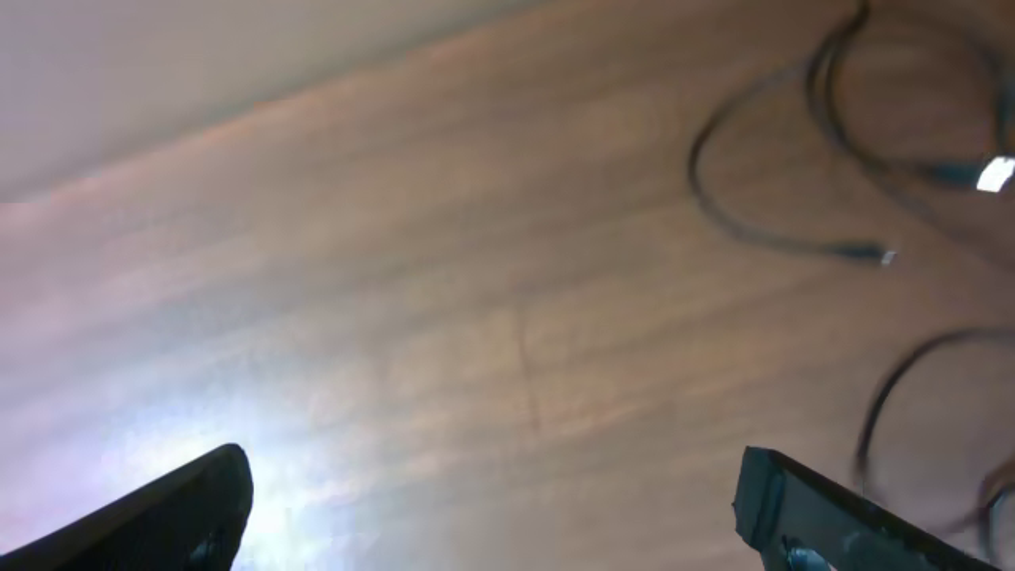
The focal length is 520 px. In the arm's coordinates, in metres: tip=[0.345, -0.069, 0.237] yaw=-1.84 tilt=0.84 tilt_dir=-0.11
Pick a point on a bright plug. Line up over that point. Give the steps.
Bright plug: at (995, 172)
Going straight down, the gripper lands at: (572, 492)
Offset right in the picture ≈ 0.294 m
Offset up in the picture ≈ 0.204 m
Picture right, in the arm's axes = (cos(yaw), sin(yaw)) = (cos(-1.84), sin(-1.84)) = (-0.266, -0.964)
Picture up, in the arm's axes = (-sin(yaw), cos(yaw)) = (0.964, -0.266)
Move = offset right × picture right + offset up × picture up = 0.294 × (-0.266, -0.964) + 0.204 × (0.964, -0.266) = (0.118, -0.338) m
Target = tip + move = (0.345, -0.069) + (0.118, -0.338) = (0.463, -0.407) m
Length of the move = √(0.118² + (-0.338)²) = 0.358 m
Lined up before moving (within 0.02 m)? 0.358 ≥ 0.02, so no
